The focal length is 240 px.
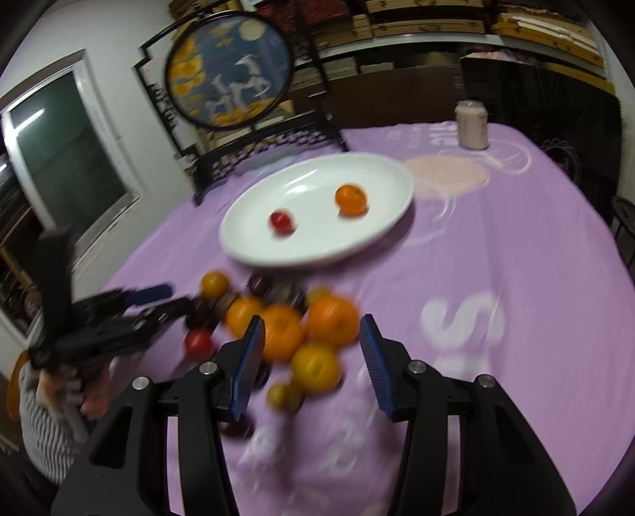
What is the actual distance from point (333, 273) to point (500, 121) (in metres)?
1.070

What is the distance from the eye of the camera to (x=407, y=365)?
0.256ft

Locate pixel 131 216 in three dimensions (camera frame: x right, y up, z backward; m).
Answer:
(-1.031, 0.243, -1.078)

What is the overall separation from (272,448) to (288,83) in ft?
1.993

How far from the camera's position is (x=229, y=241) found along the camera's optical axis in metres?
0.286

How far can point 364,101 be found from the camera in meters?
0.975

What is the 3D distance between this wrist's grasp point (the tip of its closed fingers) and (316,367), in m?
0.033

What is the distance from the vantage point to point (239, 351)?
8.9 cm

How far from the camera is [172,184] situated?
127.2 cm

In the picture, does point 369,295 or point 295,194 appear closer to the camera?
point 369,295

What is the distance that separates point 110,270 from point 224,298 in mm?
1237

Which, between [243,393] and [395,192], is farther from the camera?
[395,192]

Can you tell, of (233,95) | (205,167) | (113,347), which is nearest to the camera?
(113,347)

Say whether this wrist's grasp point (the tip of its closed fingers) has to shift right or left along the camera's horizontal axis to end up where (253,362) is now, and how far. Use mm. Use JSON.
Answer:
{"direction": "left", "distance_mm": 27}

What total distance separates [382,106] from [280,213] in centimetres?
100.6

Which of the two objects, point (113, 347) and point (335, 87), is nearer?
point (113, 347)

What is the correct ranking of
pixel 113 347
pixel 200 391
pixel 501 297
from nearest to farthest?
1. pixel 200 391
2. pixel 113 347
3. pixel 501 297

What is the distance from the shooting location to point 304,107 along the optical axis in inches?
42.92

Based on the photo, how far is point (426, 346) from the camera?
15.7 cm

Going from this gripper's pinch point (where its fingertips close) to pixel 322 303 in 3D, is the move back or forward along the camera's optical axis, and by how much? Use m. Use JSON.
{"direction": "forward", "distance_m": 0.044}

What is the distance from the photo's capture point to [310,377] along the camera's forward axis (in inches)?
5.52

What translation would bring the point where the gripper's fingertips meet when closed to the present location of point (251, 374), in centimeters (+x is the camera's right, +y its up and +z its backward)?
(-2.6, -1.0, 4.1)

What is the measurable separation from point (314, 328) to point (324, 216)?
176 millimetres

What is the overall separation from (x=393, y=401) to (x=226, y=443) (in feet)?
0.497

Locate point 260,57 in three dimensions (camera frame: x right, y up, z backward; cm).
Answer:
(-11.8, 43.9, -38.6)

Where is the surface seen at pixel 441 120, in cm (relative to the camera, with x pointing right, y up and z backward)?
(57.6, 63.5, -87.0)

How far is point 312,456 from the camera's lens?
0.121 meters
